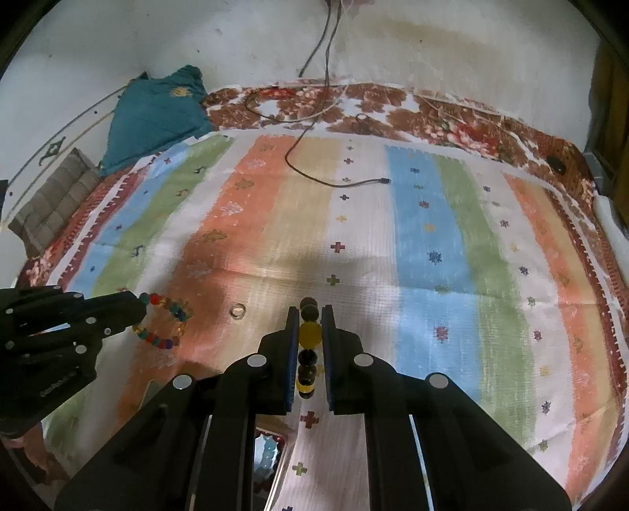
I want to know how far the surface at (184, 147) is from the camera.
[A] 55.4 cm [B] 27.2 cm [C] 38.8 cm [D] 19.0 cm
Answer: A
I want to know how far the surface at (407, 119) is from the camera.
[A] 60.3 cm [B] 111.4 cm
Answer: A
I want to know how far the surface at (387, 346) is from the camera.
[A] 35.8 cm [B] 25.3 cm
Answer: B
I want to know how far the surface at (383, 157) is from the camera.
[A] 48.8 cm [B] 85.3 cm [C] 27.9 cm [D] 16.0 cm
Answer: A
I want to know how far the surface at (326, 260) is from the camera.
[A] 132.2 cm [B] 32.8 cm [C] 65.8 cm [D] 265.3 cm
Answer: B
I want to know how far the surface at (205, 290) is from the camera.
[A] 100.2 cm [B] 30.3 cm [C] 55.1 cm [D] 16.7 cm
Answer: B
